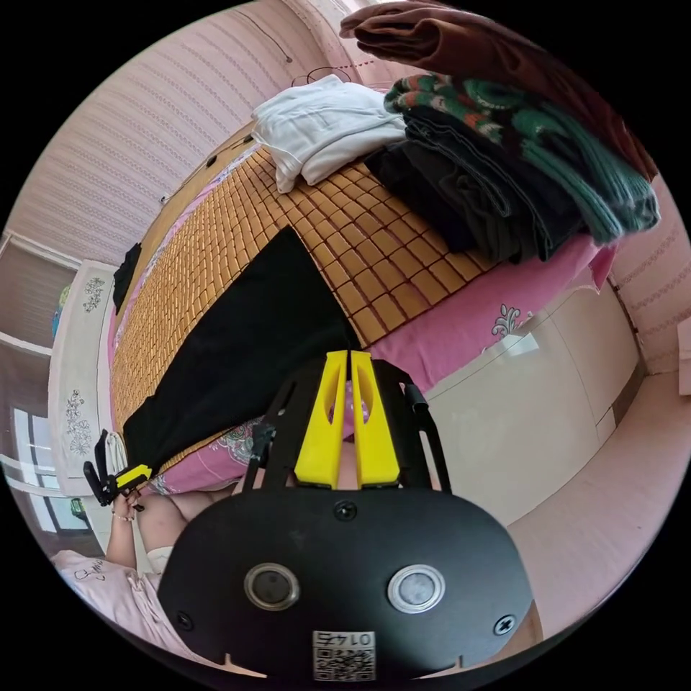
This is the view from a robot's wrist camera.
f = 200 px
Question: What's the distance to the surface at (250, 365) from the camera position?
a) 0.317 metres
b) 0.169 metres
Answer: a

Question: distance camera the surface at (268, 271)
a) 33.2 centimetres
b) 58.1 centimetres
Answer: a

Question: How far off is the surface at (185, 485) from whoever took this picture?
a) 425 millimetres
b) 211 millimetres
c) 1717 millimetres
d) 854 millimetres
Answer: a

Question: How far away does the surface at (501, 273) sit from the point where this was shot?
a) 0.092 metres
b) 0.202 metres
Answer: b

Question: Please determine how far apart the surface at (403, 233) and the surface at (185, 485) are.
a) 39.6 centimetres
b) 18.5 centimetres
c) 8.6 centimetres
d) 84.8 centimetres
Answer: d

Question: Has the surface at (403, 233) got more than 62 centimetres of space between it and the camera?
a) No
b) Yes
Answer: a

